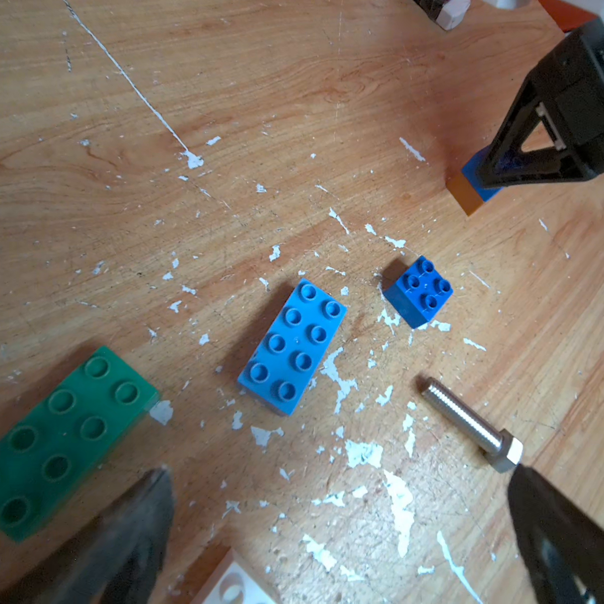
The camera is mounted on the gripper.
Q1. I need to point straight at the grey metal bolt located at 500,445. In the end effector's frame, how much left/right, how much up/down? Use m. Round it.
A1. 0.10 meters right and 0.08 meters down

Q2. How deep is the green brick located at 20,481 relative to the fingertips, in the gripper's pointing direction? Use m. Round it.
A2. about 0.02 meters

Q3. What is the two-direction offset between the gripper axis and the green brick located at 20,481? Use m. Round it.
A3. 0.12 meters left and 0.03 meters down

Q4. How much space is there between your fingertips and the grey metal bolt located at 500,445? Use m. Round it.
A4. about 0.15 meters

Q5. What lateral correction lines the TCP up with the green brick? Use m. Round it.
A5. 0.12 meters left

